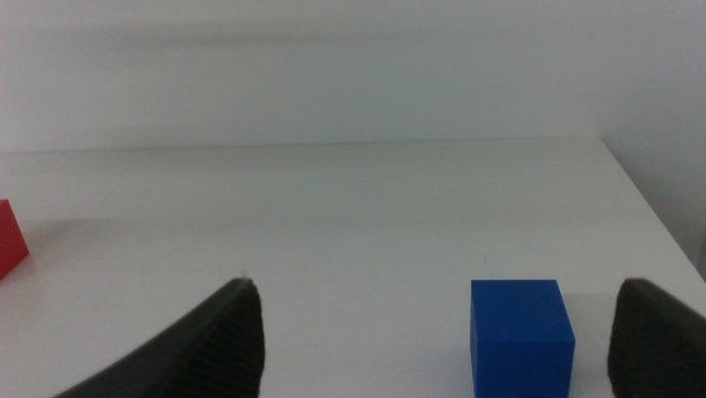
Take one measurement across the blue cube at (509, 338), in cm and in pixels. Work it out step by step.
Physical size ≈ 5.2 cm
Edges: (471, 338), (574, 338)
Size in pixels = 574 - 471 = 103 px
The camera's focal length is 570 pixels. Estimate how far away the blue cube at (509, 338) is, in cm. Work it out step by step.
Distance from the camera = focal length * physical size / size in pixels = 570 * 5.2 / 103 = 28.8 cm
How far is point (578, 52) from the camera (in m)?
0.602
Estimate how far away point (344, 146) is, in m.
0.649
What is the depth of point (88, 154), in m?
0.649
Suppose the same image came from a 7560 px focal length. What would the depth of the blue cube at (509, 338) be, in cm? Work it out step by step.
Distance from the camera = focal length * physical size / size in pixels = 7560 * 5.2 / 103 = 381.7 cm
